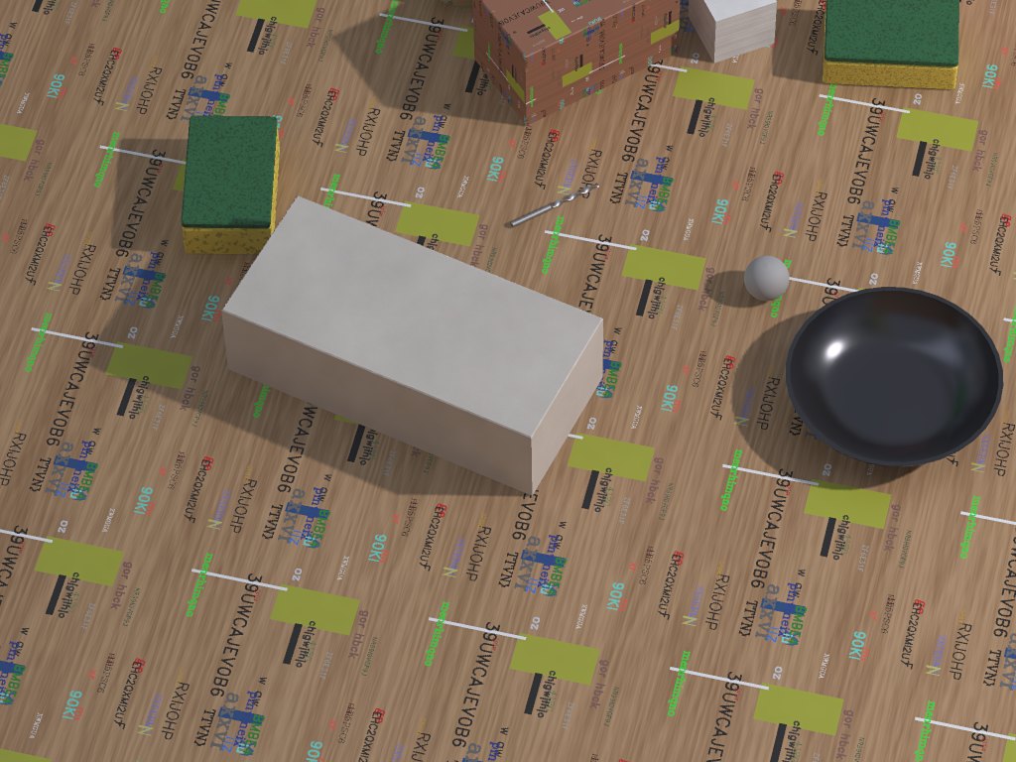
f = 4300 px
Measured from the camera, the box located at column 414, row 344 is 2.74 meters away.
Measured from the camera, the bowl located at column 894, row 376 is 2.80 meters away.
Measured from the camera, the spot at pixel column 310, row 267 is 2.77 meters away.
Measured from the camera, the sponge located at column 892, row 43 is 2.92 meters away.
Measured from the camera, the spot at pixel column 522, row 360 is 2.73 meters away.
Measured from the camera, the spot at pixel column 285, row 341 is 2.75 meters away.
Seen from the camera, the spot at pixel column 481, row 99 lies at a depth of 2.94 meters.
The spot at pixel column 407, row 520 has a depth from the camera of 2.75 meters.
